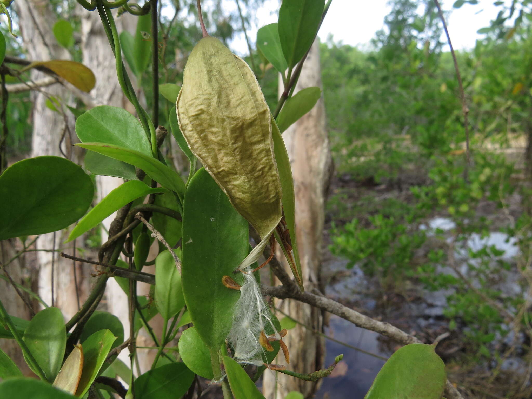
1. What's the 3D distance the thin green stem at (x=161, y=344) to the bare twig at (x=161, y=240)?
They're about 56 millimetres apart.
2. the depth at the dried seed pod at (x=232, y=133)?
Looks like 136 millimetres.
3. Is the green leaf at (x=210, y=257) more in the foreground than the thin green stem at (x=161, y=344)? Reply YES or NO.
YES
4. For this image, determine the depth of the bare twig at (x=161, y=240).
Maybe 167 millimetres.
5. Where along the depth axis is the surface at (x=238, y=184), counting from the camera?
Somewhere near 138 millimetres.
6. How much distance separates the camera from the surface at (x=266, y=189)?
137 millimetres.
